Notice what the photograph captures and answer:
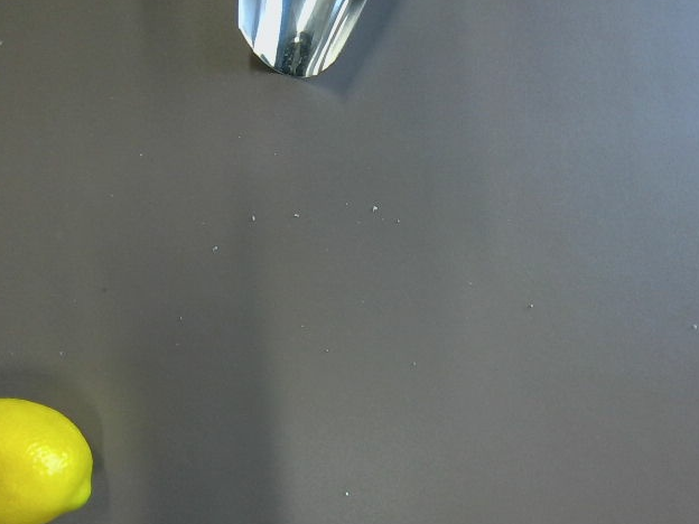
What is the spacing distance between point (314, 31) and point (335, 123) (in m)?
0.058

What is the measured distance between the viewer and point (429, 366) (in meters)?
0.346

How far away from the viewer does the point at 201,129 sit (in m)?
0.349

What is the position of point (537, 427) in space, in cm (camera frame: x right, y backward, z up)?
(12.5, -34.5, -11.0)

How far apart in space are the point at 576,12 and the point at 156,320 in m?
0.352

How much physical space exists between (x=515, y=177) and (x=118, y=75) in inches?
10.92

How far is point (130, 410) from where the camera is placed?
34.6 cm

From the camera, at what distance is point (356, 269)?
0.347 metres

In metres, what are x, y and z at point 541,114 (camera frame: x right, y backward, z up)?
(0.129, -0.349, 0.099)

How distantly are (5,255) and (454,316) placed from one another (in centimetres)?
30.5

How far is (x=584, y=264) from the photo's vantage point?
34.7 centimetres

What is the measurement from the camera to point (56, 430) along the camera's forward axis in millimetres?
315

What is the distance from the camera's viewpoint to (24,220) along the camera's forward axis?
348 mm

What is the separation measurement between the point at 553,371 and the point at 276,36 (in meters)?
0.286

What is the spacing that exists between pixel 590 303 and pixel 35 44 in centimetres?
41.5

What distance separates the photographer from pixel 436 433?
1.132 ft

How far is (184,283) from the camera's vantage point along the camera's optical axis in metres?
0.347

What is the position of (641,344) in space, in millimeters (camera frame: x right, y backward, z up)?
(195, -346, -55)
